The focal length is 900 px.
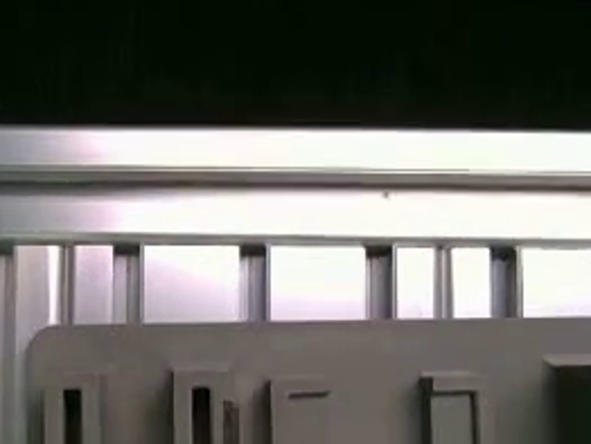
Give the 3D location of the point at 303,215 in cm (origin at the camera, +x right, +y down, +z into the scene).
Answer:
(0.2, -0.2, 28.6)

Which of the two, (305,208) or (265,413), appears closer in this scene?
(265,413)

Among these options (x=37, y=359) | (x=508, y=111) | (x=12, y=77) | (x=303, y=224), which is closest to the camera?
(x=37, y=359)

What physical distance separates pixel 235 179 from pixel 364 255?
47mm

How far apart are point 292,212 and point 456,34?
905 millimetres

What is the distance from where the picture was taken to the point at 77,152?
27.7cm

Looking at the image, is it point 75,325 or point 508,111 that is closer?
point 75,325

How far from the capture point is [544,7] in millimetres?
1163

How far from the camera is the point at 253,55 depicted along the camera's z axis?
3.614ft

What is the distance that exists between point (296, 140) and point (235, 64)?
0.83 meters

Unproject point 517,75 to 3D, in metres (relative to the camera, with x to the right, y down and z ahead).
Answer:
(0.262, -0.173, 1.146)

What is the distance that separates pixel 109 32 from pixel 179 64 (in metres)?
0.09

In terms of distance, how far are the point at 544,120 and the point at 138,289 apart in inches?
37.01

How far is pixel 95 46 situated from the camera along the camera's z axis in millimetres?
1077

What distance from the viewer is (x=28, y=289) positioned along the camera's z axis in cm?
26.9

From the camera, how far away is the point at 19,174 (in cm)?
27.4

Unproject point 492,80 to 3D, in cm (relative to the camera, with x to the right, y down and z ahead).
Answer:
(23.2, -16.7, 114.0)

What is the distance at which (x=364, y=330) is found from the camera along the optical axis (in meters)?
0.28

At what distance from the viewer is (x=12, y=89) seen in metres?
1.05

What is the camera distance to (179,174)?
0.28m

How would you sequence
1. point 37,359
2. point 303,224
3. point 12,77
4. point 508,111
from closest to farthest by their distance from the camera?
point 37,359 < point 303,224 < point 12,77 < point 508,111

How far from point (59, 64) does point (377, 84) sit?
0.38 m

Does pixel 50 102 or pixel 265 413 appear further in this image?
pixel 50 102
